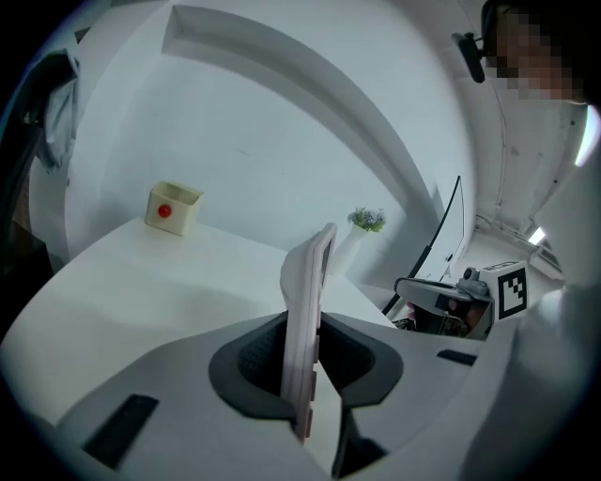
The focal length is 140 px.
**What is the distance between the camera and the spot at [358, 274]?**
39.7 inches from the camera.

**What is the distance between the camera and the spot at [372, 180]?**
28.6 inches from the camera.

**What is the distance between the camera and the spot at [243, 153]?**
18.5 inches from the camera.

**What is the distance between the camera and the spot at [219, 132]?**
16.0 inches from the camera.

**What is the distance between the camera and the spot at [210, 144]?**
16.2 inches from the camera.

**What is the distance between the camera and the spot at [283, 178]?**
22.1 inches from the camera.

